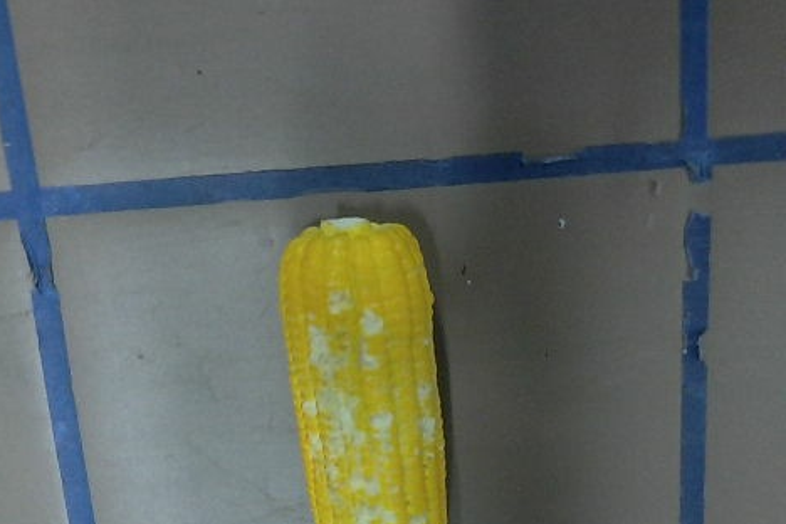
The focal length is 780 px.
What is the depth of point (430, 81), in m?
0.26
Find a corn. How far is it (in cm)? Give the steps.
Position in the image: (361, 450)
Edge pixels: (306, 470), (446, 451)
Span in pixels = √((446 − 306)² + (470 − 451)²) = 141 px
Physical span ≈ 4.7 cm
Depth = focal length × physical span / span in pixels = 780 × 4.7 / 141 = 26.0 cm
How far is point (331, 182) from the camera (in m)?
0.27
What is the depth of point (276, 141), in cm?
26.4
